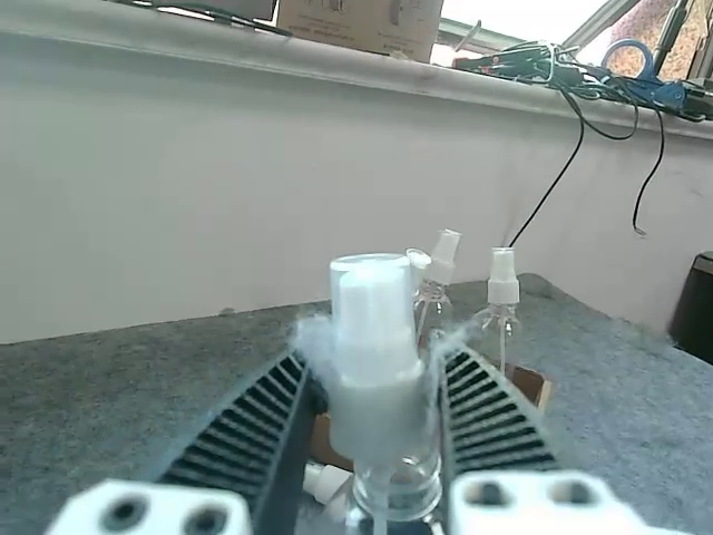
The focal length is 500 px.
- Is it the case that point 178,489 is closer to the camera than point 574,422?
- yes
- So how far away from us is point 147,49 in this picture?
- 37.0 cm
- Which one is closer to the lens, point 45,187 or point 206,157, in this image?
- point 45,187
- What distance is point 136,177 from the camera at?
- 40.6 cm
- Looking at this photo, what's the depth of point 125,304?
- 43.9 cm
